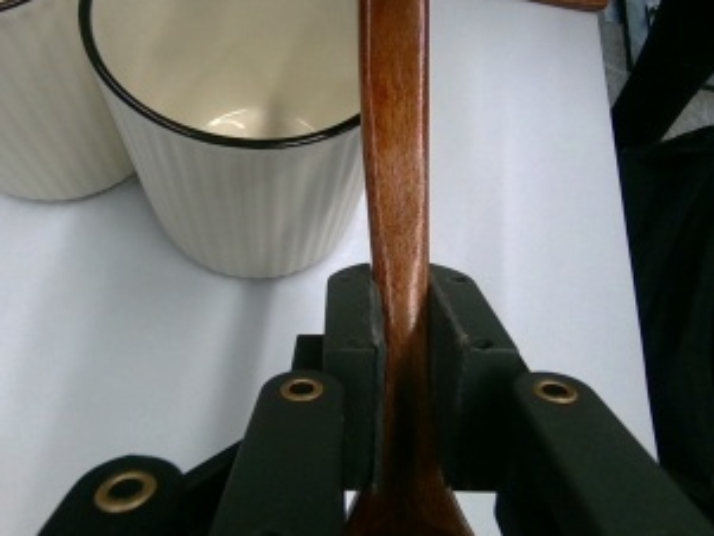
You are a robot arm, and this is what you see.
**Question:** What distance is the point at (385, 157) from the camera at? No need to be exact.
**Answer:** 4 inches

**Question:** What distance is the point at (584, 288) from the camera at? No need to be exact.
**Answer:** 9 inches

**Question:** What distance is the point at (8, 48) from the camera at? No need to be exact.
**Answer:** 5 inches

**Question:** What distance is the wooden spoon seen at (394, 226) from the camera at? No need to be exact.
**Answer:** 4 inches

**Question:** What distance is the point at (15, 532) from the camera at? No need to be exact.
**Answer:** 7 inches

